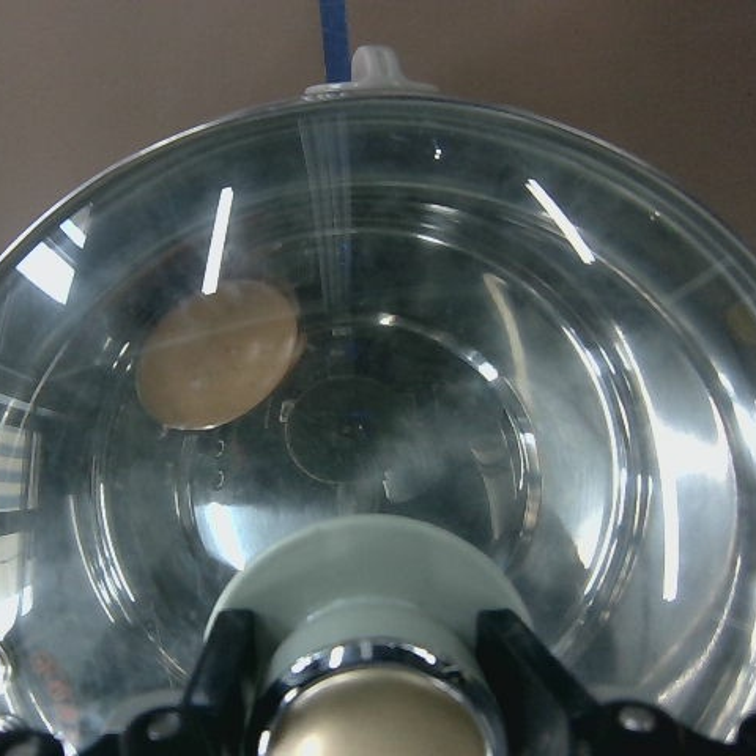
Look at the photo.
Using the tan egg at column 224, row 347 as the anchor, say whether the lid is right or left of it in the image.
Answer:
Right.
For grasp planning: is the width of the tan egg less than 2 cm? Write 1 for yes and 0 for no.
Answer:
0
